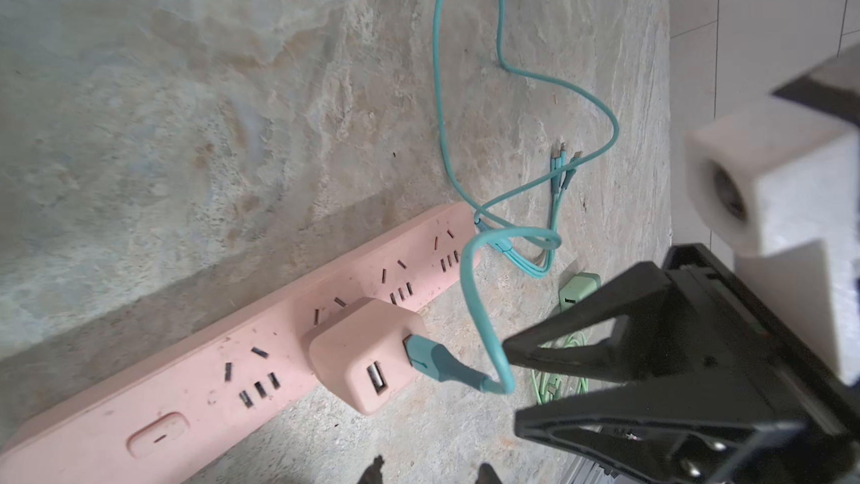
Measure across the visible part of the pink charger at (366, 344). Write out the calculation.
True size ≈ 4.3 cm
Endpoints: (340, 315), (404, 387)
Size in the image = √((404 - 340)² + (387 - 315)²) = 96 px
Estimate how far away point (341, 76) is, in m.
0.180
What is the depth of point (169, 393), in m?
0.124
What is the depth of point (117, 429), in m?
0.116
